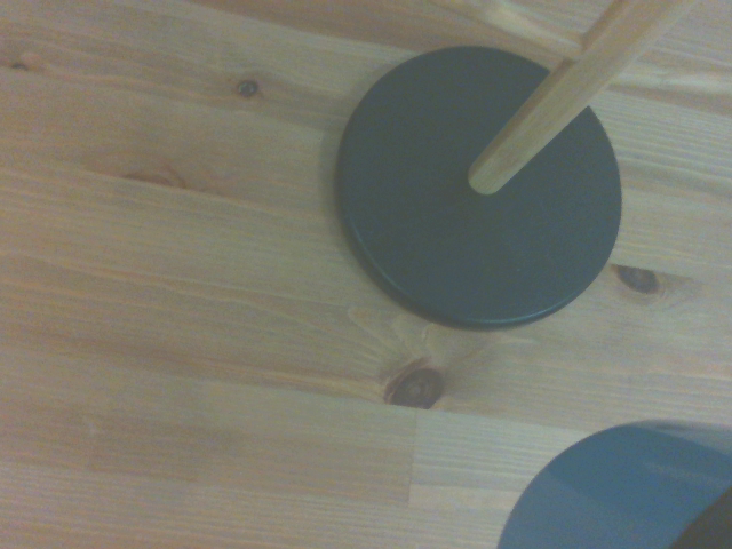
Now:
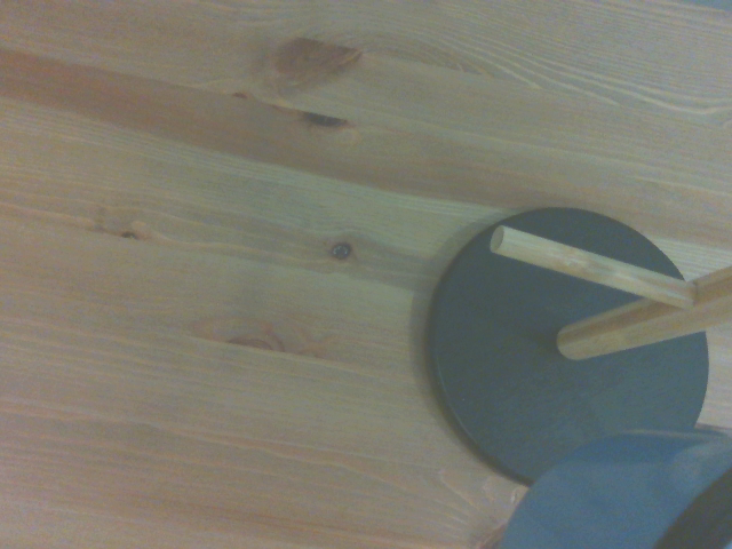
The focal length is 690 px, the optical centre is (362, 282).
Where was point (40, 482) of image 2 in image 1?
out of view
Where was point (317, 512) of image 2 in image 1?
[220, 347]
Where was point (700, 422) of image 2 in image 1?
[615, 263]
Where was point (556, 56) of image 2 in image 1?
out of view
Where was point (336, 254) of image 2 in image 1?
[242, 91]
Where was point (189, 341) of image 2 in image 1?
[81, 175]
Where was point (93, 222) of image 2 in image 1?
out of view
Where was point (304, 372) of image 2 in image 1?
[207, 209]
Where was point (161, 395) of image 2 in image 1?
[52, 228]
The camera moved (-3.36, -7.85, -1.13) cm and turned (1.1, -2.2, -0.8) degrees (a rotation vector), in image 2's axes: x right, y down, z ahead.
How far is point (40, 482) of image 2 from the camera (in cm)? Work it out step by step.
Same point in image 1: out of view, so can't triangulate
Depth by eye ≈ 33.4 cm
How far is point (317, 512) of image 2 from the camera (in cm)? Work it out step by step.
Same point in image 1: (220, 347)
Lens distortion: small
Without the rotation = (220, 347) rotated by (-1.1, 2.2, 0.8) degrees = (246, 358)
Parallax in y = 358 − 512 = -154 px
Pixels from centre = 358 − 282 = 76 px
Depth = (focal length × move down − pixels from centre × move ahead) / parallax = (690 × (-7.85) − 76 × (-1.13)) / (-154) = (-5416.5 − (-85.88)) / (-154) = -5330.62 / (-154) = 34.6 cm
